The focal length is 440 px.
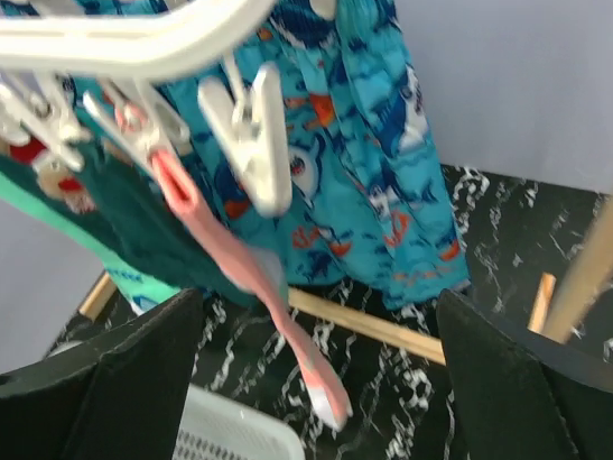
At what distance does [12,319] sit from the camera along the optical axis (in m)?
0.665

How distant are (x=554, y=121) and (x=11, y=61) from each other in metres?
0.531

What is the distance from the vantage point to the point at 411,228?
382 millimetres

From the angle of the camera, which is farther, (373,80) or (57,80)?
(373,80)

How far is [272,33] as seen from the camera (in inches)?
11.15

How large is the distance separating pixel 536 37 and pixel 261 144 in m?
0.390

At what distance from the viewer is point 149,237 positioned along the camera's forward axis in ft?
1.047

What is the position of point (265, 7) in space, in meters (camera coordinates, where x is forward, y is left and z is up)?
(0.141, 0.013, 0.070)

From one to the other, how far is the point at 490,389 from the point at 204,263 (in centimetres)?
28.1

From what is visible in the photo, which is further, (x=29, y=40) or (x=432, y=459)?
(x=432, y=459)

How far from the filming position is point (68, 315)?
0.707 metres

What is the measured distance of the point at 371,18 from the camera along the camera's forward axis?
232mm

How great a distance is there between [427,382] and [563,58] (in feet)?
1.242

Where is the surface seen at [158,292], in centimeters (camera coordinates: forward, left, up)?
(48.2, 16.1, -6.8)

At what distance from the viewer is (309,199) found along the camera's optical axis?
40.4cm

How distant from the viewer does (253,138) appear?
0.185m

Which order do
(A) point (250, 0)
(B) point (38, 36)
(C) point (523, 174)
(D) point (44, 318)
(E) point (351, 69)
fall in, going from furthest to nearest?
1. (D) point (44, 318)
2. (C) point (523, 174)
3. (E) point (351, 69)
4. (B) point (38, 36)
5. (A) point (250, 0)

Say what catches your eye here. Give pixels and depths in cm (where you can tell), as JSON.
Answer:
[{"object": "large blue patterned cloth", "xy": [353, 138], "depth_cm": 31.7}, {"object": "hanging pink sock", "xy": [263, 278]}, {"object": "empty clip", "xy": [258, 138], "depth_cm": 18.5}]
